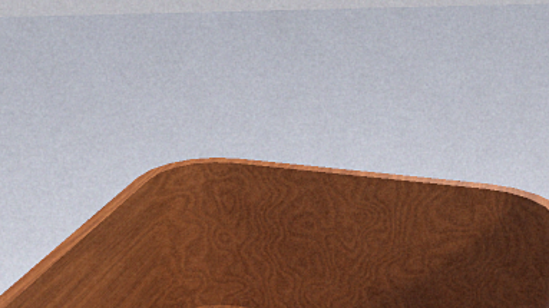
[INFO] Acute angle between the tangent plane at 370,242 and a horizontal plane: 90°
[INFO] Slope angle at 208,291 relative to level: 90°
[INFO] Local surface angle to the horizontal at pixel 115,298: 90°
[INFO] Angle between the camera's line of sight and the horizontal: 20°
